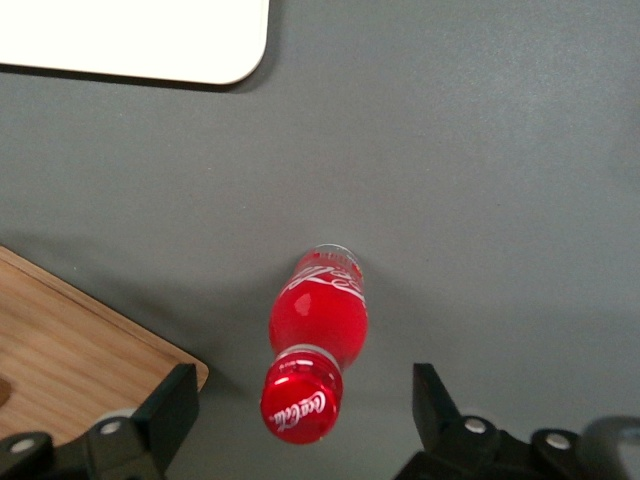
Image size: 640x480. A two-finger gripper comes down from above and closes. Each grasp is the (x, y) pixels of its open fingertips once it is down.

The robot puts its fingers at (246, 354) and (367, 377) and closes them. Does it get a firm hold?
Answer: Yes

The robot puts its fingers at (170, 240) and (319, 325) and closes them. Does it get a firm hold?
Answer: No

